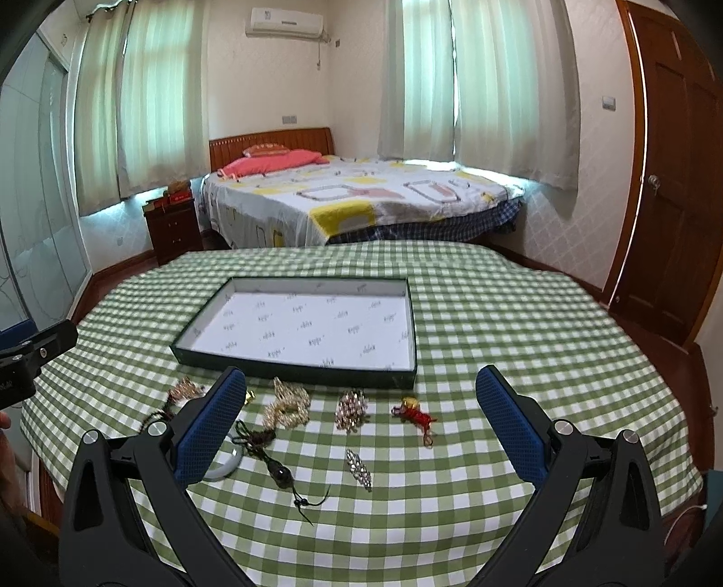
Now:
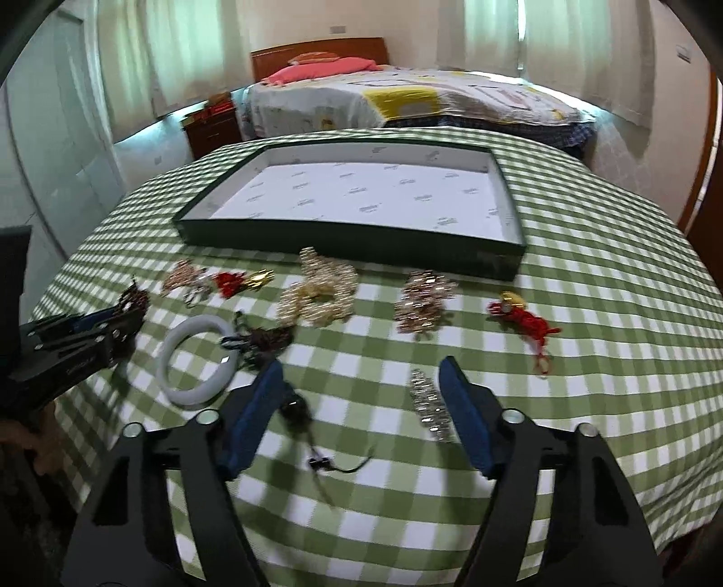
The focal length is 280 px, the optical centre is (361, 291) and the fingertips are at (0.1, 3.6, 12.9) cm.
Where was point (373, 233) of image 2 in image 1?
[318, 370]
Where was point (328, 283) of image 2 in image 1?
[292, 402]
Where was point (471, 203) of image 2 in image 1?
[389, 329]
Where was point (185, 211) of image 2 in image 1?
[179, 339]
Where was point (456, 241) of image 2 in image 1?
[369, 373]
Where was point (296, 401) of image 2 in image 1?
[283, 470]
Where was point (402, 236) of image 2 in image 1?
[336, 372]
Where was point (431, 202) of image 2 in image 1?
[359, 333]
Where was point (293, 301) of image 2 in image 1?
[272, 414]
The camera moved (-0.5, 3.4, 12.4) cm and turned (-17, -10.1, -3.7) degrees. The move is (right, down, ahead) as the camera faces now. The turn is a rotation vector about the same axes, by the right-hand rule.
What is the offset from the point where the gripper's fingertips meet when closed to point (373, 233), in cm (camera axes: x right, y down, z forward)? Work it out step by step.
In image 1: (318, 370)
Lens distortion: too large to triangulate
Depth by eye ~ 18.9 cm
Right of the camera = (x - centre x) * depth / focal length = (373 - 361) * 18.9 / 280 = 0.8 cm
Down from the camera = (y - centre y) * depth / focal length = (233 - 291) * 18.9 / 280 = -3.9 cm
Offset = (right, down, depth) - fingertips = (0.8, -3.9, 18.9) - (0.1, 3.6, 12.9) = (0.7, -7.5, 6.0) cm
Would closing now pinch that exact spot? no
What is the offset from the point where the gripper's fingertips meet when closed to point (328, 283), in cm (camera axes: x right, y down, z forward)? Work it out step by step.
In image 1: (292, 402)
Lens distortion: too large to triangulate
Depth by eye ~ 18.7 cm
Right of the camera = (x - centre x) * depth / focal length = (328 - 361) * 18.7 / 280 = -2.2 cm
Down from the camera = (y - centre y) * depth / focal length = (283 - 291) * 18.7 / 280 = -0.5 cm
Offset = (right, down, depth) - fingertips = (-2.2, -0.5, 18.7) - (0.1, 3.6, 12.9) = (-2.3, -4.1, 5.8) cm
Would closing now pinch that exact spot? no
